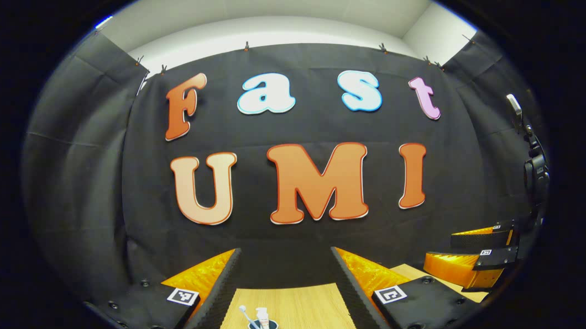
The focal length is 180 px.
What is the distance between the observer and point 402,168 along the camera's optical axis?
525mm

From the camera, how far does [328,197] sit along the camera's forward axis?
1.554 feet

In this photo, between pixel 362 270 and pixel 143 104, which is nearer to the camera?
pixel 362 270

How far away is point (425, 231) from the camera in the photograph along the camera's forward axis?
1.651 feet

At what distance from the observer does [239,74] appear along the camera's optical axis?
0.558 metres

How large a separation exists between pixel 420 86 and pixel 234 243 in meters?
0.994

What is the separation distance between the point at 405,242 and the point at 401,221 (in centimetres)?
11.1

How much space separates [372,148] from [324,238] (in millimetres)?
344

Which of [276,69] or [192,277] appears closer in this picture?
[192,277]

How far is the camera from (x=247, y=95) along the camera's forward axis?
52.9cm

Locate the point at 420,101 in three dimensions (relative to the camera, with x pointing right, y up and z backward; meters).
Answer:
(0.537, 0.310, -0.553)

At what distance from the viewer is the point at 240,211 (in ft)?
1.530

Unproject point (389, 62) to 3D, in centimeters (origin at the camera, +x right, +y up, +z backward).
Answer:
(45.2, 54.8, -59.8)

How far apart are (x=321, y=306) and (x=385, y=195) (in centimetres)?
43.3

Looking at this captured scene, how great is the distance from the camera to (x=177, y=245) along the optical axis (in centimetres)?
44.1

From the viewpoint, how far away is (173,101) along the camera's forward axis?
0.536m

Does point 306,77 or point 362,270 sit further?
point 306,77
